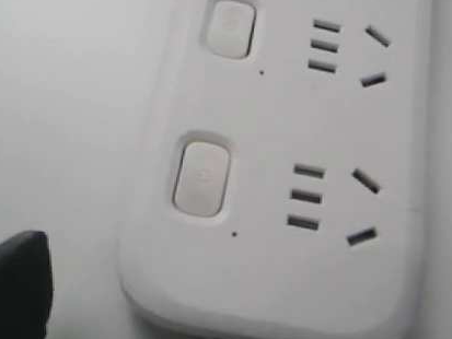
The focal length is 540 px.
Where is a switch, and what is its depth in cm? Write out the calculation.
Location: (201, 179)
Endpoints: (194, 216), (210, 136)
Span in the image = √((210 - 194)² + (216 - 136)²) = 82 px
Actual span ≈ 1.9 cm
Depth = focal length × actual span / span in the image = 540 × 1.9 / 82 = 12.5 cm
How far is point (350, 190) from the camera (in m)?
0.129
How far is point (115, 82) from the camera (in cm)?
16.4
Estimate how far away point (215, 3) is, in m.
0.141
